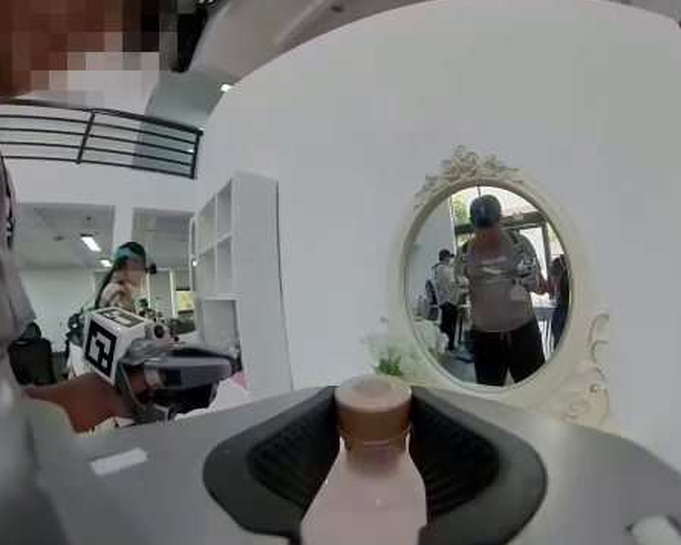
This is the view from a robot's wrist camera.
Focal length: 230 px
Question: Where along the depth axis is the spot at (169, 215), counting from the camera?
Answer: about 2.798 m

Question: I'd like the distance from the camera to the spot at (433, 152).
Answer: about 0.632 m

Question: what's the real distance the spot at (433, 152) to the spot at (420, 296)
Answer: about 0.459 m

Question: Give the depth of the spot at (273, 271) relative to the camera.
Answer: about 1.261 m

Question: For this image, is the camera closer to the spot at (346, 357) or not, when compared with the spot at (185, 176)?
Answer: yes

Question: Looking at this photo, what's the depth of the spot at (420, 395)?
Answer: about 0.089 m

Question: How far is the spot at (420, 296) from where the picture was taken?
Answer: about 0.686 m

